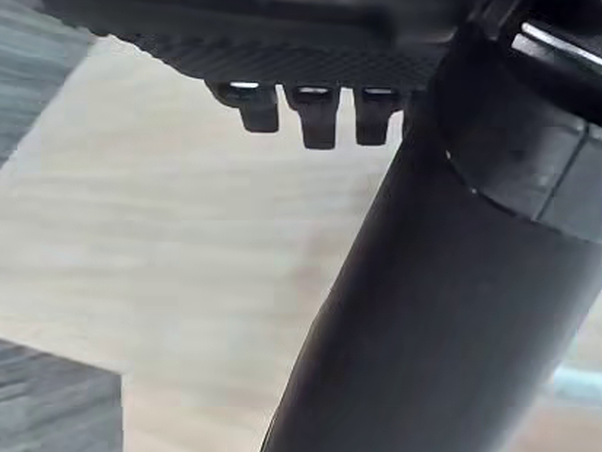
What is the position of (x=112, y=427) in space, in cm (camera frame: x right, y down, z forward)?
(-28.1, 30.9, 74.0)

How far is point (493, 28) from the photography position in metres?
0.04

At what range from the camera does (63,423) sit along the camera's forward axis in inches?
27.47

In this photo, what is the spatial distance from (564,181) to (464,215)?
1.1 centimetres

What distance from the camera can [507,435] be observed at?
57 millimetres

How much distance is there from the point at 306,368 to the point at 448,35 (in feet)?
0.16

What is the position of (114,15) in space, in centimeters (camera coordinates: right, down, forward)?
(-2.5, -2.9, 6.5)

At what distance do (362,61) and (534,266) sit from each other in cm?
4.3

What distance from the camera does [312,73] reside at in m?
0.08

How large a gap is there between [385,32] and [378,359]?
1.57 inches

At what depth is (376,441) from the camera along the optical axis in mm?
57

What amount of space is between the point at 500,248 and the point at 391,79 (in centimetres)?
4.0

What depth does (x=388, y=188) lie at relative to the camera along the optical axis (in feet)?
0.18

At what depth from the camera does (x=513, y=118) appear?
4.4 centimetres

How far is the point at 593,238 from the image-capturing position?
44 mm

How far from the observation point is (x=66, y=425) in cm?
70.1

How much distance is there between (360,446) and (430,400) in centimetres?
1.3

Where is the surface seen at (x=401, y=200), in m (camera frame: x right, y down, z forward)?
(0.012, -0.003, 0.052)
